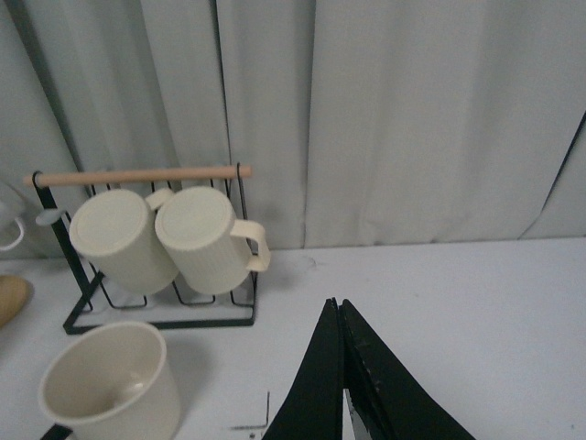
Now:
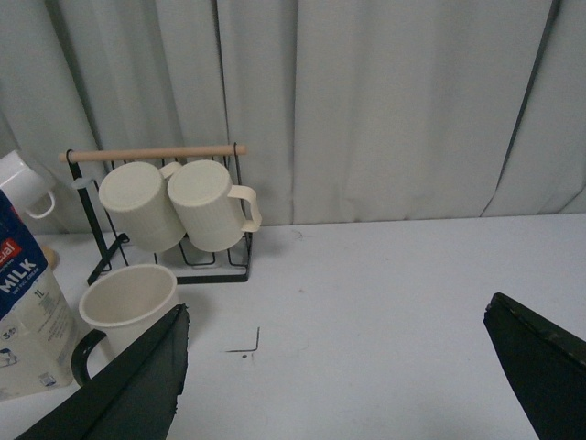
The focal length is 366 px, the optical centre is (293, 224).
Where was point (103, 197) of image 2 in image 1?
[75, 238]
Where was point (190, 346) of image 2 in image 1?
[186, 419]
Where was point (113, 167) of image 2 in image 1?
[94, 190]
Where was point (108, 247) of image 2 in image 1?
[89, 280]
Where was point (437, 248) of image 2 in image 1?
[474, 281]
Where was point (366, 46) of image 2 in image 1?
[400, 43]
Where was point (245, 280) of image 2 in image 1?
[251, 323]
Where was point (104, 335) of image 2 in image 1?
[71, 432]
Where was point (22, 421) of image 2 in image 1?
out of view
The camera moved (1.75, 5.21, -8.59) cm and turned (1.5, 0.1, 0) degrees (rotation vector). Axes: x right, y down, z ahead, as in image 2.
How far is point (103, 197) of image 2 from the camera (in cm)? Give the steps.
In image 1: (75, 238)
Lens distortion: small
Without the rotation = (75, 238) rotated by (-1.5, -0.1, 0) degrees = (74, 248)
Shift in y = 248 − 197 = 51 px
Pixels from centre = 248 − 224 = 24 px
Depth = (focal length × move down − pixels from centre × move ahead) ÷ shift = (366 × 5.21 − 24 × (-8.59)) ÷ 51 = (1906.86 − (-206.16)) ÷ 51 = 2113.02 ÷ 51 = 41.4 cm
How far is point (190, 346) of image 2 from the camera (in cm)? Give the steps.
In image 1: (186, 419)
Lens distortion: small
Without the rotation = (186, 419) rotated by (-1.5, -0.1, 0) degrees = (184, 432)
Shift in y = 432 − 346 = 86 px
Pixels from centre = 432 − 224 = 208 px
Depth = (focal length × move down − pixels from centre × move ahead) ÷ shift = (366 × 5.21 − 208 × (-8.59)) ÷ 86 = (1906.86 − (-1786.72)) ÷ 86 = 3693.58 ÷ 86 = 42.9 cm
